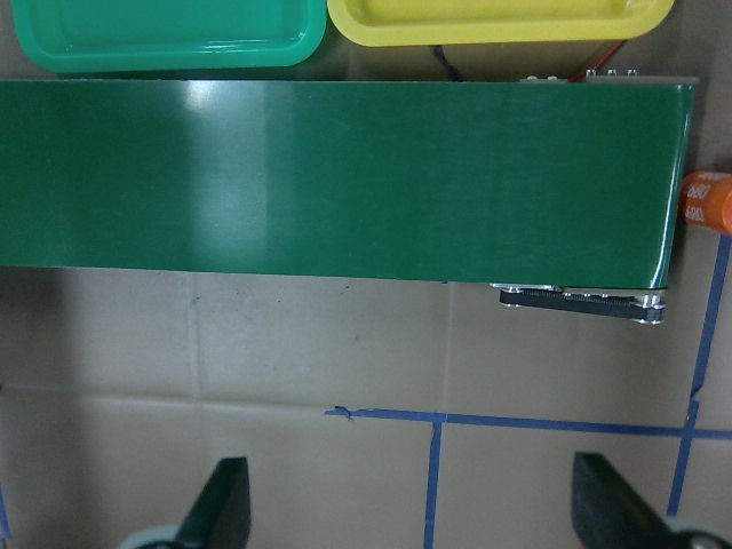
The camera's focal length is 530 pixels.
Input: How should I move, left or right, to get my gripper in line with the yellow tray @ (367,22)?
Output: Left
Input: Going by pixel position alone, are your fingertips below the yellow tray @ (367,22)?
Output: Yes
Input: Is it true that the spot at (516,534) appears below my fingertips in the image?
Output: Yes
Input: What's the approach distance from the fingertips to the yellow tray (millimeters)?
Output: 285 mm
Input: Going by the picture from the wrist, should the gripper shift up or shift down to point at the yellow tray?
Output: Up
